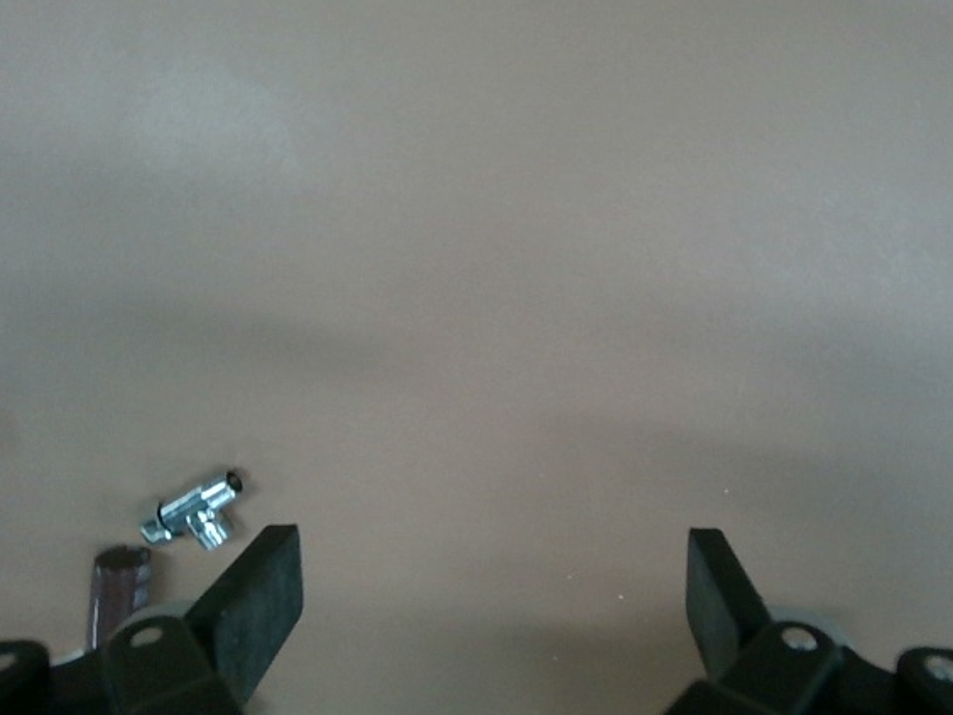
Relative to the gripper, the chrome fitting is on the left.
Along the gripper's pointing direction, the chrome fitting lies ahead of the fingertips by 21 centimeters.
